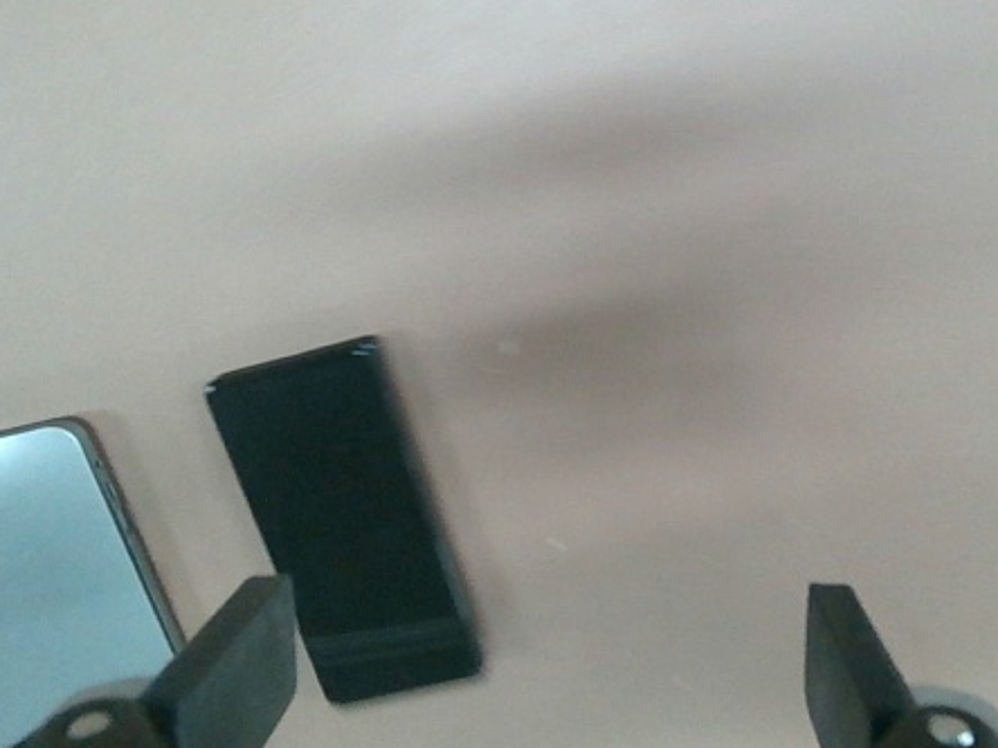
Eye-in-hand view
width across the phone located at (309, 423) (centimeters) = 7.4
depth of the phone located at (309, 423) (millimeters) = 350
